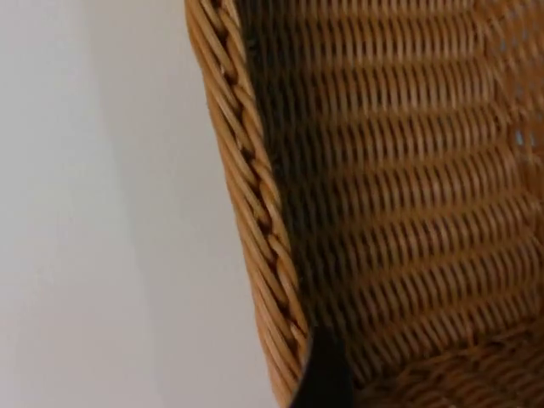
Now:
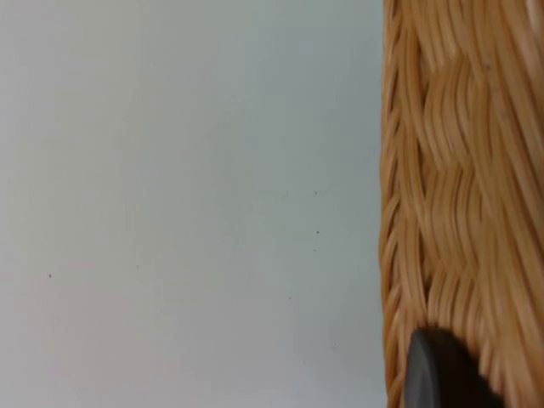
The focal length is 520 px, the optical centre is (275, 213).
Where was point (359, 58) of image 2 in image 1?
out of view
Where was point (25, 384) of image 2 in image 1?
out of view
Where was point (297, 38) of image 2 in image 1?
out of view
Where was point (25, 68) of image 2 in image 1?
out of view
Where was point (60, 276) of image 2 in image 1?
out of view
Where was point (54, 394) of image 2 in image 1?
out of view
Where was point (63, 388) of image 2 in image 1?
out of view
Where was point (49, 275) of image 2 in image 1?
out of view
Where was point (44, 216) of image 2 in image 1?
out of view
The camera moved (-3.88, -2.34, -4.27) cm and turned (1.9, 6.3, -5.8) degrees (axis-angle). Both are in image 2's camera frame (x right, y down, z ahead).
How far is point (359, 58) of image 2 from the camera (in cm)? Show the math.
Match in image 1: out of view, so can't triangulate
Depth by eye ≈ 30.0 cm
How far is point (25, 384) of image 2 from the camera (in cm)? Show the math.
Match in image 1: out of view, so can't triangulate
Depth by eye ≈ 21.3 cm
